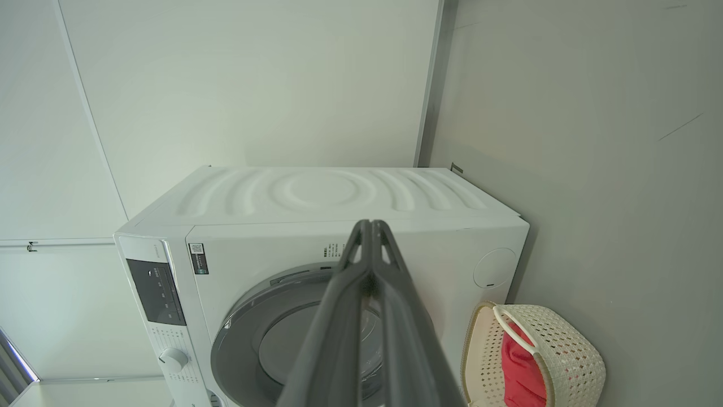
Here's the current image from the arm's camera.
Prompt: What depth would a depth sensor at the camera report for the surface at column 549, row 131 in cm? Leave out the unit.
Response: 41

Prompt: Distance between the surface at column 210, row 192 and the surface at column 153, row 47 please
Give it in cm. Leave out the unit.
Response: 38

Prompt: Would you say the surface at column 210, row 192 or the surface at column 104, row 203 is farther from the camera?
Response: surface at column 104, row 203

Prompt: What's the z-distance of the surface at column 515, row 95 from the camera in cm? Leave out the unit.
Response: 47

